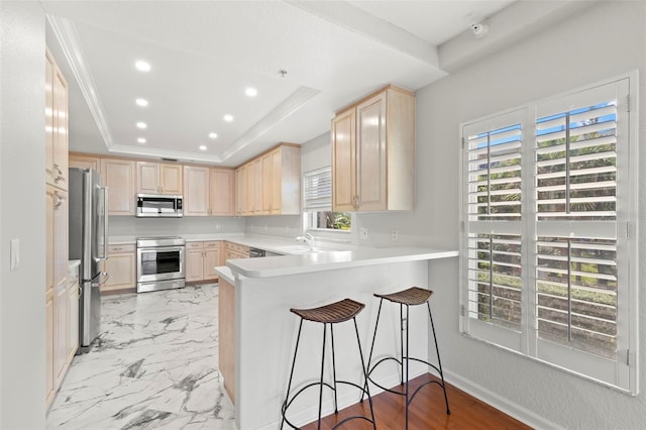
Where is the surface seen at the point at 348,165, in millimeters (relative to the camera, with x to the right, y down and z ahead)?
(251, -487, 2926)

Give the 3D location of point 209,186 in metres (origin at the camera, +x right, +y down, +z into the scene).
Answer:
(-2.39, -0.60, 6.31)

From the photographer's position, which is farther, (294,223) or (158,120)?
(294,223)

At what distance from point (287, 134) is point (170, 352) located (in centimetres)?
285

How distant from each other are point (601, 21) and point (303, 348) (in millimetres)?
2540

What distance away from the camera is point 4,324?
1090 millimetres

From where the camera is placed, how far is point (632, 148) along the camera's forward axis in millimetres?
1488

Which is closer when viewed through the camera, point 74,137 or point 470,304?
point 470,304

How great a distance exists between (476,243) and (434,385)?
118 cm

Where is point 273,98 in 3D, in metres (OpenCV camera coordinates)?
(-0.53, -1.24, 3.18)

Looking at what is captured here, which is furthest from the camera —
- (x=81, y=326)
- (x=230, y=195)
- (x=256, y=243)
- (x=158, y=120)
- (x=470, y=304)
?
(x=230, y=195)

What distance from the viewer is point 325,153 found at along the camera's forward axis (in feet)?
13.4

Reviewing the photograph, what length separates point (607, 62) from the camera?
1596mm

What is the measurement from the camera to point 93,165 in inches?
205

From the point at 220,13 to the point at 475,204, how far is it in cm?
205

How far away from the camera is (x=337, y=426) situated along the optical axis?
185 cm

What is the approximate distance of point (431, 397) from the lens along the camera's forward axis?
2.22 meters

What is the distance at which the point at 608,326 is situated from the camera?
155 centimetres

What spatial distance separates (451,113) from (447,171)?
0.46 metres

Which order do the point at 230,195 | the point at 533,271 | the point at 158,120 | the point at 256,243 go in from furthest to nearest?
the point at 230,195
the point at 256,243
the point at 158,120
the point at 533,271

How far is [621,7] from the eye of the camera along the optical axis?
1.55 m

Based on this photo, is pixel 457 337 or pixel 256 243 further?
pixel 256 243

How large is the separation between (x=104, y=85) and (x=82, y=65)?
43cm
